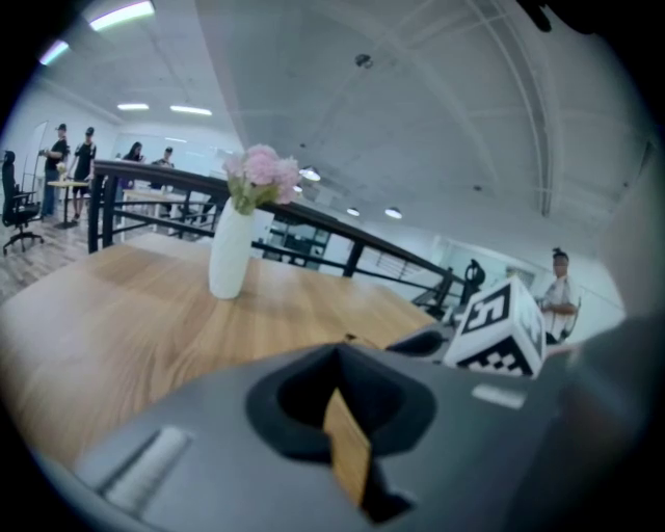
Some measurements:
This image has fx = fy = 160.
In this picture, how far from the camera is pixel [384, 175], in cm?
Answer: Roughly 405.0 cm.
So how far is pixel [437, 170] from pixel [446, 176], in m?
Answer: Roughly 0.269 m.
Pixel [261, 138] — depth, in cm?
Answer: Roughly 280.9 cm.
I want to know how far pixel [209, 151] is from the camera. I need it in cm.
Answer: Roughly 298.1 cm.
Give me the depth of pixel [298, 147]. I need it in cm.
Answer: Roughly 369.0 cm.
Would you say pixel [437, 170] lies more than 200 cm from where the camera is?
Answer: Yes.
